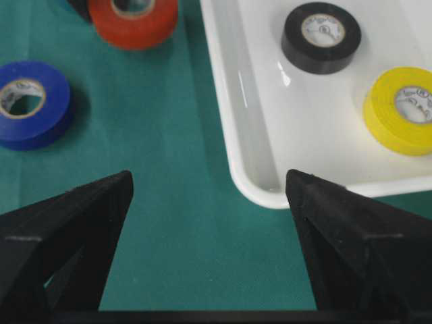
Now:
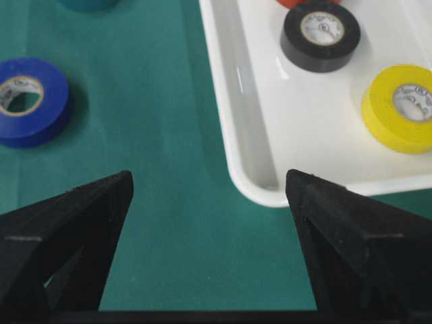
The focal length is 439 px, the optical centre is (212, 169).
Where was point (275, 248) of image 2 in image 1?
[276, 249]
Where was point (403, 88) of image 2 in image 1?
[405, 90]
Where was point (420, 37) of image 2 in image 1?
[421, 38]
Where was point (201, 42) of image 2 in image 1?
[202, 45]
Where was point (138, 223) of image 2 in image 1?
[138, 224]
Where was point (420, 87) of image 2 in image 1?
[422, 89]
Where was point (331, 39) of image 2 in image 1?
[332, 41]
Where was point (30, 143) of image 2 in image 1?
[31, 145]
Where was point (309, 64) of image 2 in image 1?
[310, 65]
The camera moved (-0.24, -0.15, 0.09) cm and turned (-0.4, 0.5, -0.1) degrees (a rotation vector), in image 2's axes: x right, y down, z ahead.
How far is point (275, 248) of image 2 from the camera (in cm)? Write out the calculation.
In image 1: (276, 249)
Lens distortion: small
With the camera's turn undone = (276, 249) rotated by (0.4, -0.5, 0.1) degrees = (272, 246)
Disparity in x = 272 - 275 = -3 px, too small to triangulate
Estimated depth: about 31.4 cm
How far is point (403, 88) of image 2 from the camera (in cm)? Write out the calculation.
In image 1: (405, 90)
Lens distortion: small
With the camera's turn undone = (405, 90) rotated by (0.4, -0.5, 0.1) degrees = (401, 87)
Disparity in x = 401 - 403 = -2 px, too small to triangulate
Estimated depth: about 35.7 cm
